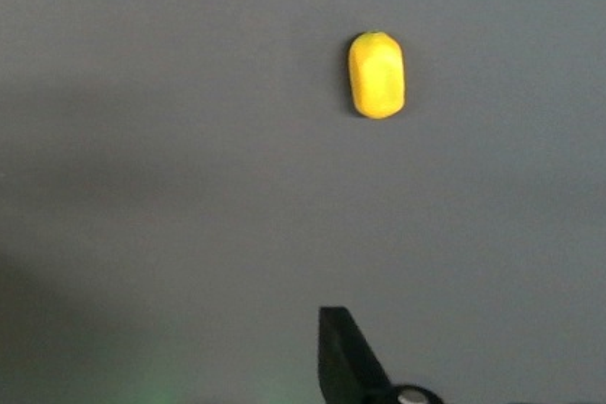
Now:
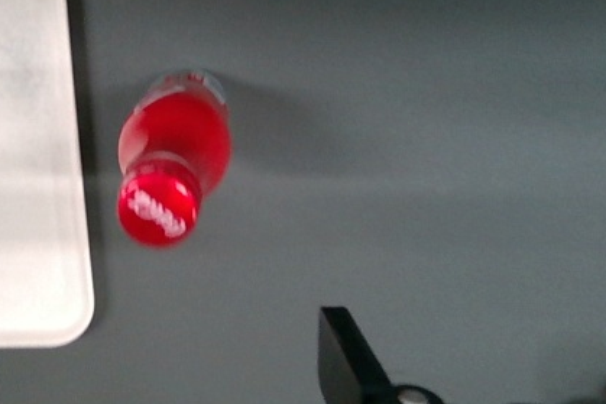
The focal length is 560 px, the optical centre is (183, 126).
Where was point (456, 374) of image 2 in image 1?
[229, 37]
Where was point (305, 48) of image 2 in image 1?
out of view
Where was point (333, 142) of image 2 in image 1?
out of view
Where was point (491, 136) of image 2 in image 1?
out of view
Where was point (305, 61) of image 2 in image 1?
out of view
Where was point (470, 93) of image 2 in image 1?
out of view
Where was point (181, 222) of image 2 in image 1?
out of view
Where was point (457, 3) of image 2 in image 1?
out of view
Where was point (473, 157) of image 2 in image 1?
out of view
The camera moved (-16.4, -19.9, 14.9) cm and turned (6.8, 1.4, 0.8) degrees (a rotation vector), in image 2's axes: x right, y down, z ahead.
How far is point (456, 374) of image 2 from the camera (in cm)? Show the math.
Same point in image 1: (229, 37)
Lens distortion: small
Corrected for the turn = (229, 37) rotated by (-6.8, -1.4, -0.8) degrees = (214, 104)
Disparity in y = 104 - 374 = -270 px
Pixels from centre = 104 - 126 = -22 px
Depth = (focal length * move down - pixels from centre * move ahead) / disparity = (560 * (-19.9) - (-22) * 14.9) / (-270) = (-11144 - (-327.8)) / (-270) = -10816.2 / (-270) = 40.1 cm
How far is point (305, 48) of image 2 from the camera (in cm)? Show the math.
Same point in image 1: out of view, so can't triangulate
Depth by eye ≈ 34.6 cm
